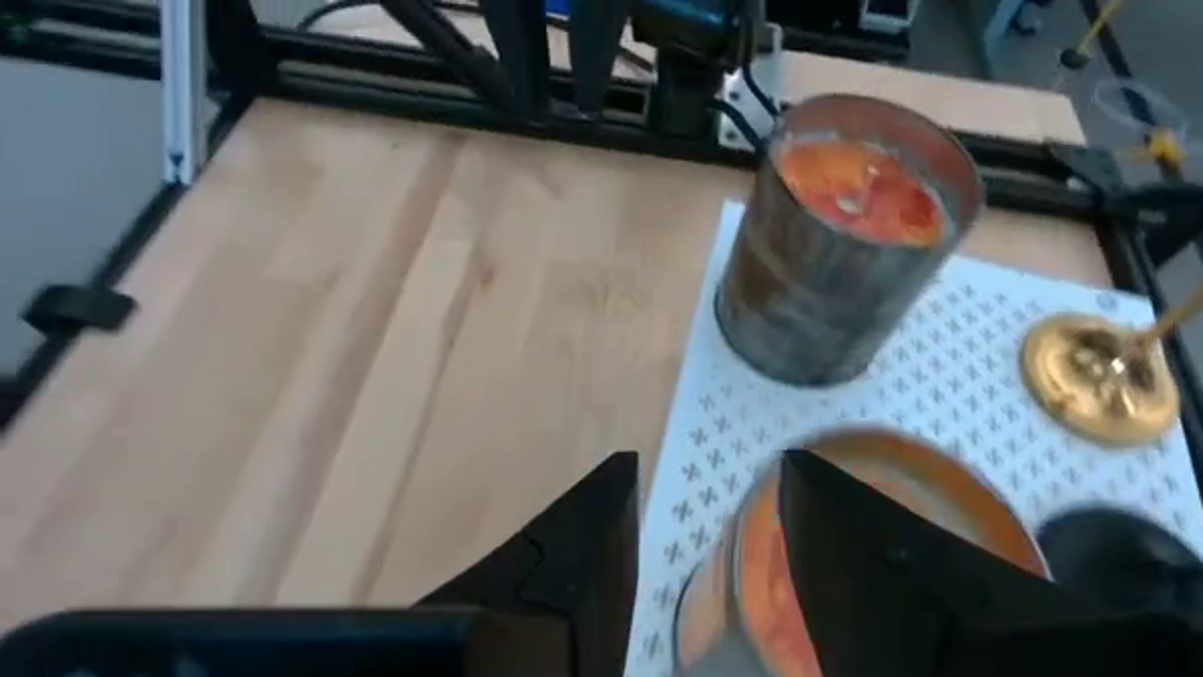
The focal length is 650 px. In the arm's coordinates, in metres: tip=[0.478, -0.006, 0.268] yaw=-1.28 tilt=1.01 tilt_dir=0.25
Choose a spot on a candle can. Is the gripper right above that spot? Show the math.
Candle can: at (868, 193)
Going straight down, the gripper lands at: (646, 657)
Error right in the picture ≈ 0.073 m
Error up in the picture ≈ 0.141 m
Picture right, in the arm's axes = (cos(yaw), sin(yaw)) = (cos(-1.28), sin(-1.28)) = (0.287, -0.958)
Picture up, in the arm's axes = (-sin(yaw), cos(yaw)) = (0.958, 0.287)
Move = error right × picture right + error up × picture up = 0.073 × (0.287, -0.958) + 0.141 × (0.958, 0.287) = (0.156, -0.029) m
Target = tip + move = (0.478, -0.006) + (0.156, -0.029) = (0.634, -0.035) m
Length of the move = √(0.156² + (-0.029)²) = 0.159 m
Lined up (within 0.02 m)? 0.159 ≥ 0.02, so no
